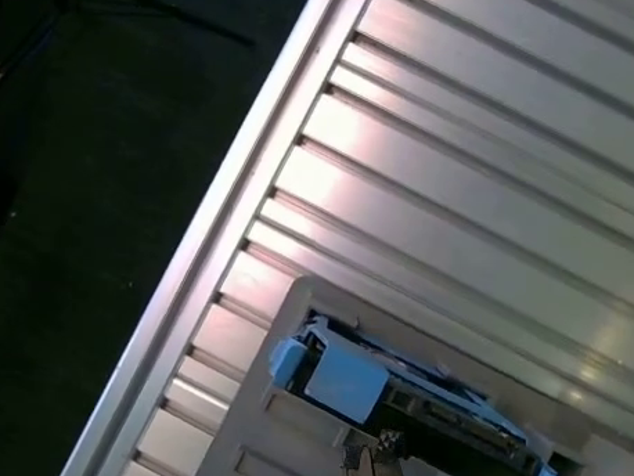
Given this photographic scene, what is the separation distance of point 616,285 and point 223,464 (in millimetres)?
283

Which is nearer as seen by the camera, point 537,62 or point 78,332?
point 537,62

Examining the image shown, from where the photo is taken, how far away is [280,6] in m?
1.190

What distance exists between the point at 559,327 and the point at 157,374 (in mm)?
270

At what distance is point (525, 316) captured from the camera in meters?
0.356

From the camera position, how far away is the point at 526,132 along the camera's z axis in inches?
14.24

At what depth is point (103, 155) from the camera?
118.4 cm

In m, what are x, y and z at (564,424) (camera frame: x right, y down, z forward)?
(0.161, 0.122, 0.346)

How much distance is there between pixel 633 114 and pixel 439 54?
0.135 m

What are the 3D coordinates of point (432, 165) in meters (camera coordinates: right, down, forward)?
(0.077, -0.048, 0.364)

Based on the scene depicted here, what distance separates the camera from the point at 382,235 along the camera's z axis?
0.364m

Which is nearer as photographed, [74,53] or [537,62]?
[537,62]

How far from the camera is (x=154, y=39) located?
1.196 m

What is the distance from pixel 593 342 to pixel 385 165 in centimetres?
18.1

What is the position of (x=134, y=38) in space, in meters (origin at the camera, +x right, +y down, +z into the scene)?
(-0.391, -0.429, 1.199)

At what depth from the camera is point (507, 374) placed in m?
0.355

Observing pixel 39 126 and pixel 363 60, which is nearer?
pixel 363 60

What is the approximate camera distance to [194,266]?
0.370 meters

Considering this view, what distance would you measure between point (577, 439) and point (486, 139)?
20.6 cm

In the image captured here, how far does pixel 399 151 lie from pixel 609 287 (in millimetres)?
166

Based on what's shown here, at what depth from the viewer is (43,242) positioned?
1176 millimetres
